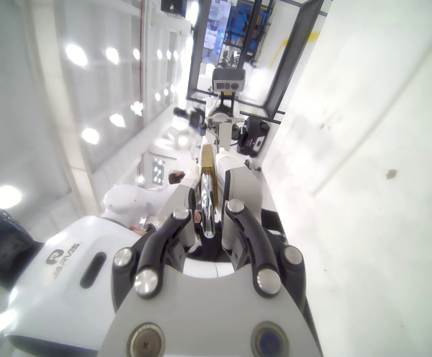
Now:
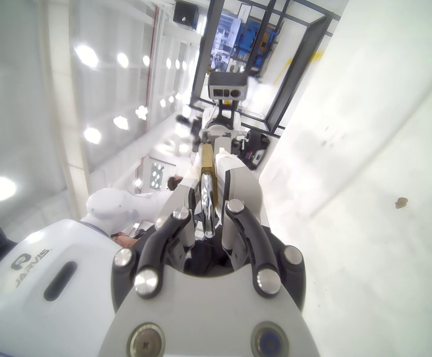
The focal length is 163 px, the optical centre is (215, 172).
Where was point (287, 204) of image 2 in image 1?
[290, 186]
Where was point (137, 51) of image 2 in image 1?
[127, 45]
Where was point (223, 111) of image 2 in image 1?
[224, 101]
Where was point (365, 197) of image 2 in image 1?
[360, 173]
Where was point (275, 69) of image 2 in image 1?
[269, 52]
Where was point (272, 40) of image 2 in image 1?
[264, 22]
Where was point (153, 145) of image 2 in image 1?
[152, 140]
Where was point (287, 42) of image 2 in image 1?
[279, 22]
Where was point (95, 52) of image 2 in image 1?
[84, 50]
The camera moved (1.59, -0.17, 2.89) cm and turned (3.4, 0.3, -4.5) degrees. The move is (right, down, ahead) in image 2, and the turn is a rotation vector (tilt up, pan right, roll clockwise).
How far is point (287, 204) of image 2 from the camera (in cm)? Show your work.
Same point in image 1: (290, 186)
Lens distortion: small
Corrected for the turn = (290, 186) rotated by (-3.4, -0.3, 4.5) degrees = (288, 202)
Shift in y = 202 - 204 = -2 px, too small to triangulate
Depth by eye: about 39.6 cm
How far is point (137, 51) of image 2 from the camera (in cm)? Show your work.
Same point in image 1: (127, 45)
Lens distortion: too large to triangulate
Depth by eye: about 428.4 cm
